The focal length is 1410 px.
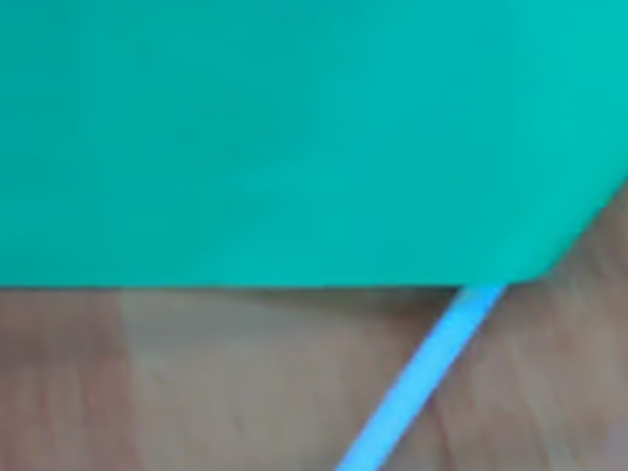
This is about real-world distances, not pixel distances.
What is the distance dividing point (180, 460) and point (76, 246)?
55 millimetres

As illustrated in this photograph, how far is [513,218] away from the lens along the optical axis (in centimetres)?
31.9

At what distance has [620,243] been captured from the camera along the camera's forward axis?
32.7cm

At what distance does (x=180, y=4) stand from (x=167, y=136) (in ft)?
0.097

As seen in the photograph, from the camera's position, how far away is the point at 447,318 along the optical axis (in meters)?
0.324

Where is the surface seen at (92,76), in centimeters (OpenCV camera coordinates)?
(-5.0, -3.6, 31.9)

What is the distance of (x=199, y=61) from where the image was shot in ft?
1.048

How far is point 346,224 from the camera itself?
321 mm

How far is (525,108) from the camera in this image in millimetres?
318

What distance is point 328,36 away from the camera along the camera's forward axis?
319mm

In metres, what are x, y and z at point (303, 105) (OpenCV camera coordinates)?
(-0.003, -0.029, 0.320)

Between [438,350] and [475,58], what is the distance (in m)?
0.066

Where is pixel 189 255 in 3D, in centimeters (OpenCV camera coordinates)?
(-2.8, 0.5, 32.2)

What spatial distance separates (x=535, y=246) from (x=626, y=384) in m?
0.040

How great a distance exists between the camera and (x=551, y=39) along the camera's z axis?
31.7cm

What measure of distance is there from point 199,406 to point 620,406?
0.096 m

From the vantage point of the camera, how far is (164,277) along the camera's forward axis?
1.056 feet
